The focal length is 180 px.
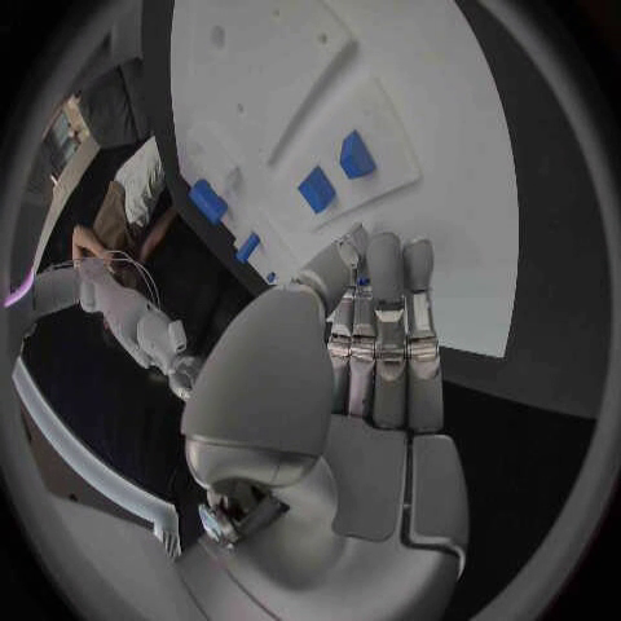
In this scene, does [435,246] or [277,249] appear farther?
[277,249]

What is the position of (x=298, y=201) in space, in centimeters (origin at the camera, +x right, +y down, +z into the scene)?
(-1.4, -8.1, 14.9)

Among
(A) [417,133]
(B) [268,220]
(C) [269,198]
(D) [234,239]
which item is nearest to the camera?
(A) [417,133]

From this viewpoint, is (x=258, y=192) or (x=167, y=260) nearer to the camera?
(x=258, y=192)

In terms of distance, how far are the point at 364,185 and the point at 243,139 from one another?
116mm

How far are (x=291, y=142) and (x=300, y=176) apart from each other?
2.3 centimetres

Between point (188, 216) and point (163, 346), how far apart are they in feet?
1.332

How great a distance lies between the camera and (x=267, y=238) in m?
0.230

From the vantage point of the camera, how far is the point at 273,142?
0.109 meters

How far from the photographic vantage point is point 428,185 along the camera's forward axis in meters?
0.078

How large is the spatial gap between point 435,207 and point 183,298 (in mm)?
1102

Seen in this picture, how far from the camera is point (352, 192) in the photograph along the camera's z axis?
0.107 meters

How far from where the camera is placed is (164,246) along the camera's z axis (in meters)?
0.728

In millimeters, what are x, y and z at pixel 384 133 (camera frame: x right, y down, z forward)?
(37, -74, 68)

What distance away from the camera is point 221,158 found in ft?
0.493

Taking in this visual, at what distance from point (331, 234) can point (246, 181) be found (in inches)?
4.60

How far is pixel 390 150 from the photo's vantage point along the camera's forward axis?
0.073 m

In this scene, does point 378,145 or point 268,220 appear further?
point 268,220

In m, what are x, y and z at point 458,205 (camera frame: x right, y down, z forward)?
(0.084, -0.050, 0.074)

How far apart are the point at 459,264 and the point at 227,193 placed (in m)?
0.293

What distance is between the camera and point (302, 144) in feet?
0.346

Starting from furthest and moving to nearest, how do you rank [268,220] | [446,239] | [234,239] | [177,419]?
1. [177,419]
2. [234,239]
3. [268,220]
4. [446,239]

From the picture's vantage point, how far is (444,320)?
14.6 centimetres
